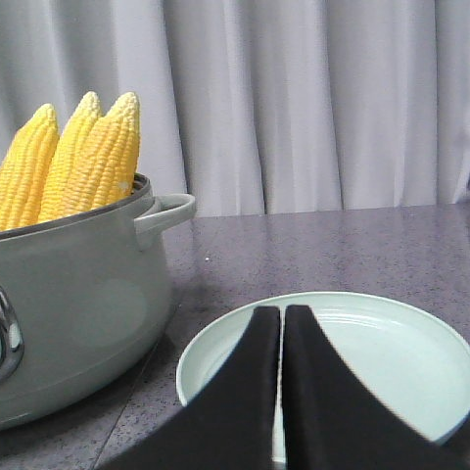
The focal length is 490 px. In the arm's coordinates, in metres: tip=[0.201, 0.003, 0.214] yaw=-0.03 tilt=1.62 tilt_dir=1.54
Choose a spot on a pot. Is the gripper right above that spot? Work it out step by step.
Pot: at (59, 295)
Spot straight below the gripper: below the image
Gap right in the image ≈ -0.134 m
Gap up in the image ≈ 0.163 m
Image right, in the arm's axes = (cos(yaw), sin(yaw)) = (cos(-0.03), sin(-0.03)) = (1.000, -0.030)
Image up, in the arm's axes = (-sin(yaw), cos(yaw)) = (0.030, 1.000)
Move = gap right * image right + gap up * image up = -0.134 * (1.000, -0.030) + 0.163 * (0.030, 1.000) = (-0.129, 0.167) m
Target = tip + move = (0.201, 0.003) + (-0.129, 0.167) = (0.072, 0.170) m
Length of the move = sqrt((-0.129)^2 + 0.167^2) = 0.211 m
Lined up (within 0.02 m)? 0.211 >= 0.02, so no
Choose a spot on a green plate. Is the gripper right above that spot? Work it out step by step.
Green plate: at (400, 363)
Spot straight below the gripper: below the image
Gap right in the image ≈ 0.082 m
Gap up in the image ≈ 0.191 m
Image right, in the arm's axes = (cos(yaw), sin(yaw)) = (cos(-0.03), sin(-0.03)) = (1.000, -0.030)
Image up, in the arm's axes = (-sin(yaw), cos(yaw)) = (0.030, 1.000)
Move = gap right * image right + gap up * image up = 0.082 * (1.000, -0.030) + 0.191 * (0.030, 1.000) = (0.088, 0.189) m
Target = tip + move = (0.201, 0.003) + (0.088, 0.189) = (0.289, 0.192) m
Length of the move = sqrt(0.088^2 + 0.189^2) = 0.208 m
Lined up (within 0.02 m)? 0.208 >= 0.02, so no
